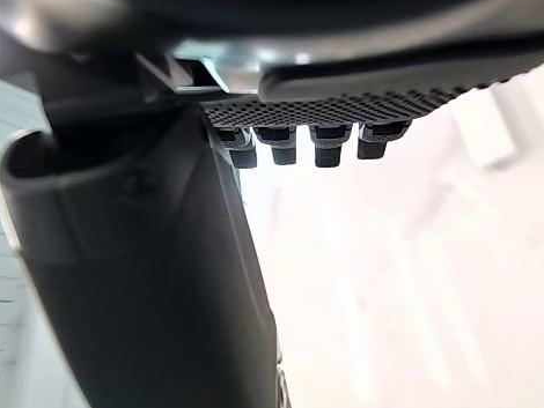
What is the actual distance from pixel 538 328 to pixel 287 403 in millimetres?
645

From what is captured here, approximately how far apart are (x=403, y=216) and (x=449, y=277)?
174mm

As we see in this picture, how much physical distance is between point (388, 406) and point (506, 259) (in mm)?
378

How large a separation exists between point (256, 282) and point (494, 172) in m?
0.733

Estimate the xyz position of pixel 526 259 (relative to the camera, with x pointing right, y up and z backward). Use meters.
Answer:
(0.449, -0.098, -0.581)

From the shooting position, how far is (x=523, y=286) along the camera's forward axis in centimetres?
57.2

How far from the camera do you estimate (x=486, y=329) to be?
593 millimetres

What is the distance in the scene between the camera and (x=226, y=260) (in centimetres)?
6.3

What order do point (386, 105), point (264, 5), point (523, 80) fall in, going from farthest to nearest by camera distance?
1. point (523, 80)
2. point (386, 105)
3. point (264, 5)

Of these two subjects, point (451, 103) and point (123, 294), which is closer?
point (123, 294)

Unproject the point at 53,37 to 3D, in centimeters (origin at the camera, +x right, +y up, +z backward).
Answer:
(-2.9, 2.2, -5.1)

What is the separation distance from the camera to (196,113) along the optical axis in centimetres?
6.3

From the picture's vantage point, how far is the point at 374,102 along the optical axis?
8.1cm

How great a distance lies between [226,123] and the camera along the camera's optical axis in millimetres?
91

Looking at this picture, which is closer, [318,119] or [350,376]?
[318,119]

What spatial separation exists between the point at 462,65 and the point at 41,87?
66 mm

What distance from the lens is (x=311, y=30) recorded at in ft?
0.172

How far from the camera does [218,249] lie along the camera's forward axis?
6.1 cm

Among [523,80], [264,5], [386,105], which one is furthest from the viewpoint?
[523,80]

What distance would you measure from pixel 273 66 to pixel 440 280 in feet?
2.388

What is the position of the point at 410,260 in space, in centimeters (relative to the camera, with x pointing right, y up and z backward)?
(30.2, -12.5, -73.8)

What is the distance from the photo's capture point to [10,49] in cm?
5.2

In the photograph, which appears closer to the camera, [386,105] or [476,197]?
[386,105]
